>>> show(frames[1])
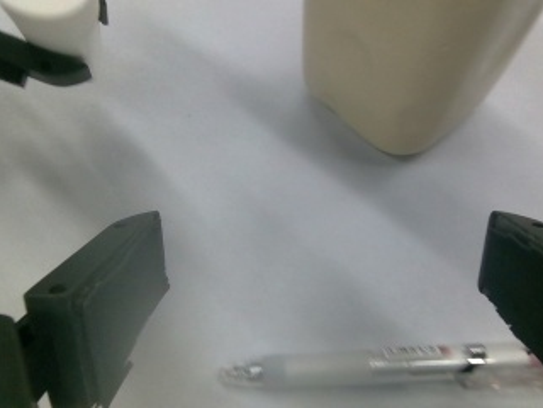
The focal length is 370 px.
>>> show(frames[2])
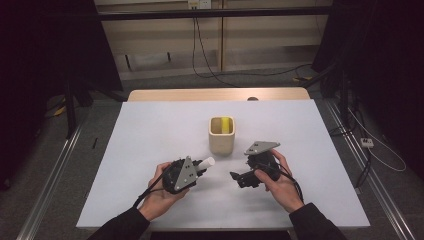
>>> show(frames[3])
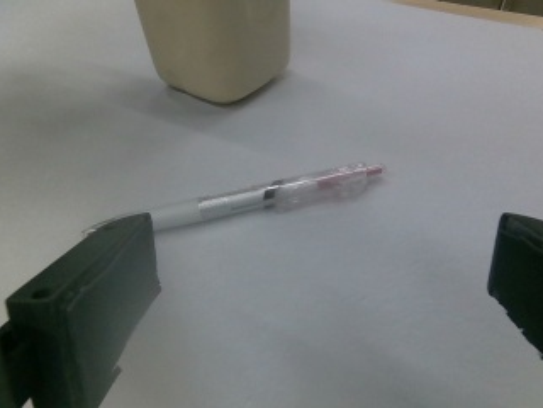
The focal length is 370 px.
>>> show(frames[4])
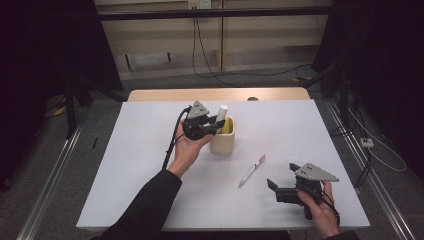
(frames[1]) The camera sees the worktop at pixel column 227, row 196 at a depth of 18 cm.
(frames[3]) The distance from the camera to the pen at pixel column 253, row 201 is 18 cm.
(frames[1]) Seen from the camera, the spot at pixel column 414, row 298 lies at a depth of 15 cm.
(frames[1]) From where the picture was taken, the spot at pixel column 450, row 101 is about 15 cm away.
